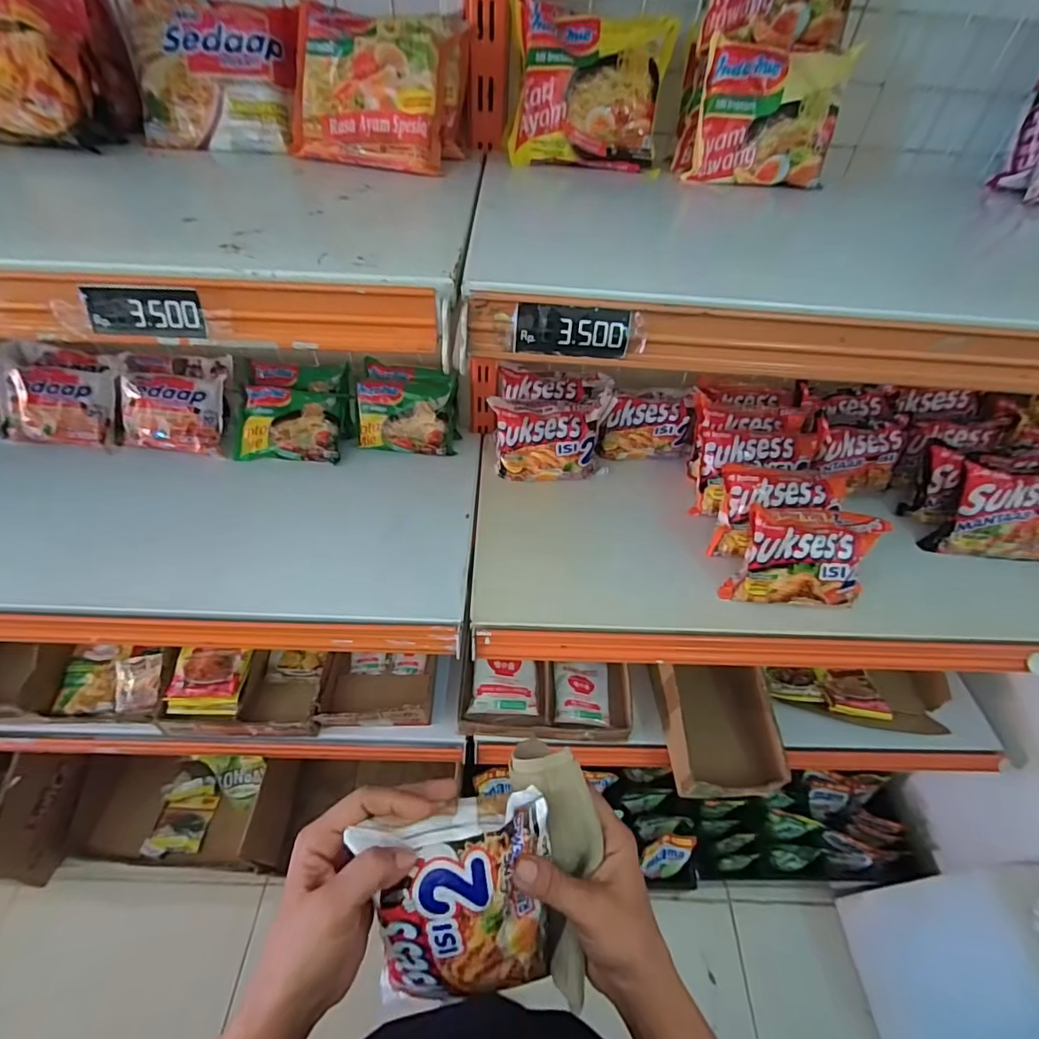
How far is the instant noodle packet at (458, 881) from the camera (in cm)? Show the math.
Edges: (460, 798), (460, 998)
Actual size ≈ 12.1 cm
Size in pixels = 998 - 798 = 200 px
Focal length ≈ 510 px
Distance = focal length · actual size / size in pixels = 510 · 12.1 / 200 = 30.9 cm
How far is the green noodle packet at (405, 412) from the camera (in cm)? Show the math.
Edges: (357, 416), (454, 416)
Actual size ≈ 13.6 cm
Size in pixels = 454 - 357 = 97 px
Distance = focal length · actual size / size in pixels = 510 · 13.6 / 97 = 71.5 cm
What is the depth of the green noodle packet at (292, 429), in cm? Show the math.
Edges: (241, 425), (344, 424)
Actual size ≈ 14.3 cm
Size in pixels = √((344 - 241)² + (425 - 424)²) = 103 px
Distance = focal length · actual size / size in pixels = 510 · 14.3 / 103 = 70.8 cm
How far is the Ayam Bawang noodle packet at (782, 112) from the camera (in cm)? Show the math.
Edges: (682, 180), (860, 48)
Actual size ≈ 19.6 cm
Size in pixels = √((860 - 682)² + (180 - 48)²) = 222 px
Distance = focal length · actual size / size in pixels = 510 · 19.6 / 222 = 45.0 cm
